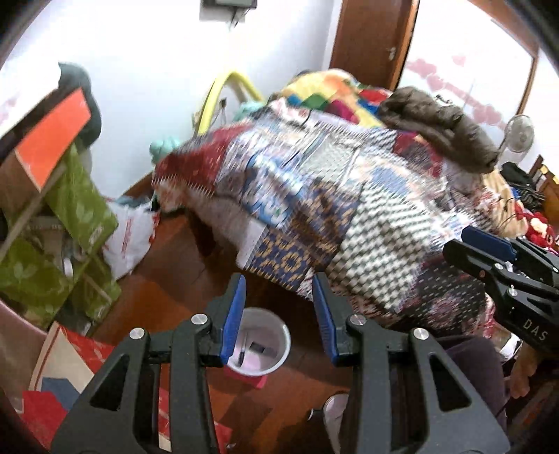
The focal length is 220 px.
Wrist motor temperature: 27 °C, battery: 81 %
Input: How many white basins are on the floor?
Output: There is one white basin on the floor.
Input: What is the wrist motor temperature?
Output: The wrist motor temperature is 27 °C.
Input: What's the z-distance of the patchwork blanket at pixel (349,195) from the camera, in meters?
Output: 0.446 m
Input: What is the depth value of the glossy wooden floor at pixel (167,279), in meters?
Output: 0.744 m
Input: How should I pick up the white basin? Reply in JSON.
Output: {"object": "white basin", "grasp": "pinch the rim", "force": "gentle", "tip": "keep it level so nothing inside falls out"}
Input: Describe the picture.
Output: A black and blue gripper is held over a bedroom with a patchwork-covered bed, a reddish-brown floor and a white basin.
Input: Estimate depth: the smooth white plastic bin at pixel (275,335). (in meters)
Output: 0.593 m
